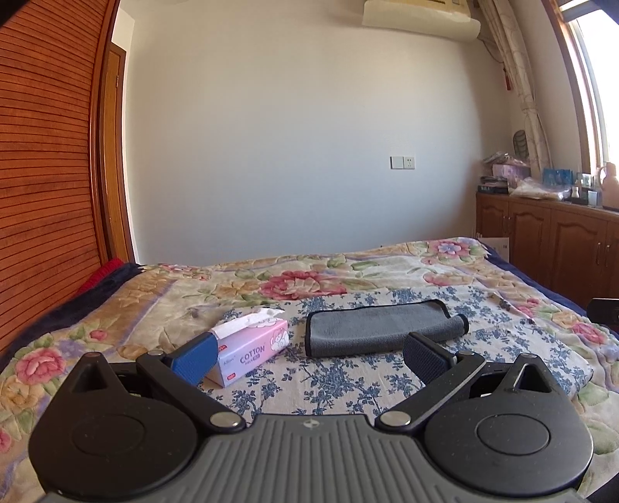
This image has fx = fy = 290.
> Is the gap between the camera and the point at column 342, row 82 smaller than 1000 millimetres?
No.
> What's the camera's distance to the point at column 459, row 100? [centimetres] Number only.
161.2
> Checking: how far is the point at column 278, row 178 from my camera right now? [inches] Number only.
68.9
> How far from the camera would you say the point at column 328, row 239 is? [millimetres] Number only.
1875
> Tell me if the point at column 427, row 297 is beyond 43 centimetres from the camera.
Yes.
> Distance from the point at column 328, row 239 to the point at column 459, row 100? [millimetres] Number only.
1417
